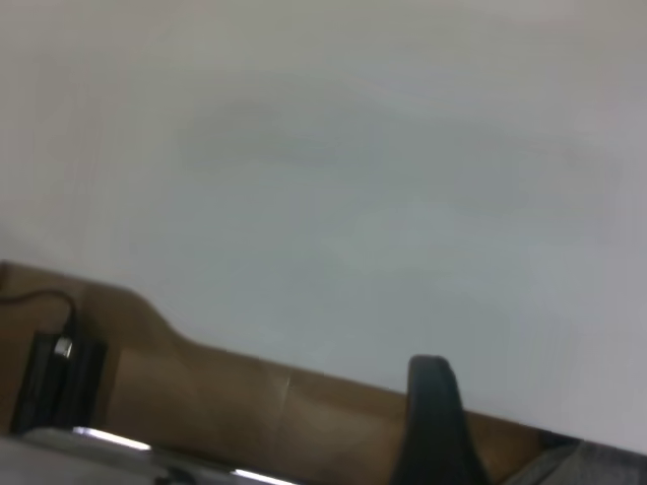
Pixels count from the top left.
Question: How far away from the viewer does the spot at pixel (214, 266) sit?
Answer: 416 millimeters

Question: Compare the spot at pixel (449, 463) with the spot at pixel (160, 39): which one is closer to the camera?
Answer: The spot at pixel (449, 463)

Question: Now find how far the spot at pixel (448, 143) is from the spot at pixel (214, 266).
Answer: 181 millimeters

